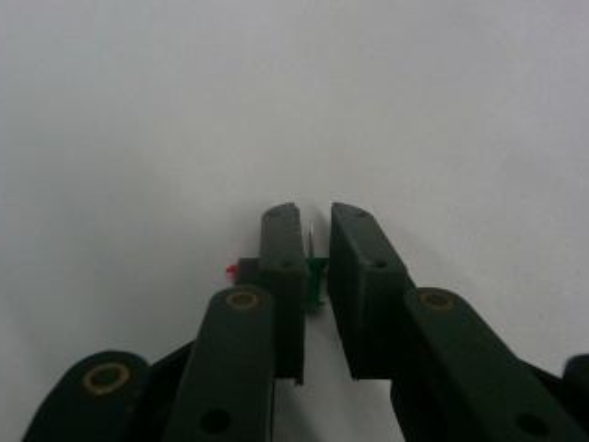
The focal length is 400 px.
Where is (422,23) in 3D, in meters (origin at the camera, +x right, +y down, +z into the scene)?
(0.041, -0.063, 0.129)

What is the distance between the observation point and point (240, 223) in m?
0.115

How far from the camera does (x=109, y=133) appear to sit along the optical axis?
0.395 ft

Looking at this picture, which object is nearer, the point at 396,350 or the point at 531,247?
the point at 396,350

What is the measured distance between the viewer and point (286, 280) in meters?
0.074

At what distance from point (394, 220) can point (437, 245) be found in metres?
0.014

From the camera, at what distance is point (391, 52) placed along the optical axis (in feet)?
0.416

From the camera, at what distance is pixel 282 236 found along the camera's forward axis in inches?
3.33

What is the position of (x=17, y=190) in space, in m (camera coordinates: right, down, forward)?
(-0.084, -0.009, 0.116)

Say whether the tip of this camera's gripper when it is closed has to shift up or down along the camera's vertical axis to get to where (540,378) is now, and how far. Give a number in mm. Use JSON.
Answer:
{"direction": "down", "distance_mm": 18}

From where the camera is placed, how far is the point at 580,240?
11.5cm

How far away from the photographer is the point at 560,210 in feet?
0.381

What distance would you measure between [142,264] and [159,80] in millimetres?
58

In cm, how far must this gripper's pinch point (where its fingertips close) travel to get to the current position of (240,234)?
2.0

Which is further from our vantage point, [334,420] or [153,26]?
[153,26]

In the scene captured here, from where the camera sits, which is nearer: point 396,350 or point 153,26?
point 396,350

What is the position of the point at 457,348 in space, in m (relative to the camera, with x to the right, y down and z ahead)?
(0.024, 0.019, 0.060)

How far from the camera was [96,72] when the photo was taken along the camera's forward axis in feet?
0.409

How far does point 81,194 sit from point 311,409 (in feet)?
0.294

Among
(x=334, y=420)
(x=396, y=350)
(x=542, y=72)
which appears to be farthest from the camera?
(x=542, y=72)

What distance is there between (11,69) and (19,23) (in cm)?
1.7

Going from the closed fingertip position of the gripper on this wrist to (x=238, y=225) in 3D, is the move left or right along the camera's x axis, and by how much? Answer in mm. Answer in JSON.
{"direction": "left", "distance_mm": 20}

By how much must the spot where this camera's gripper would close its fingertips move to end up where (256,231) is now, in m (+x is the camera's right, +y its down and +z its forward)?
(-0.015, -0.004, 0.002)

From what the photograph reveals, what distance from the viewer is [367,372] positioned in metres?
0.078

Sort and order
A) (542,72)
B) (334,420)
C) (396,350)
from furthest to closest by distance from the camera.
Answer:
(542,72) > (334,420) > (396,350)

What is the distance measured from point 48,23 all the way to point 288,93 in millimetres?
84

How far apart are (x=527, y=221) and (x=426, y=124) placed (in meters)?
0.040
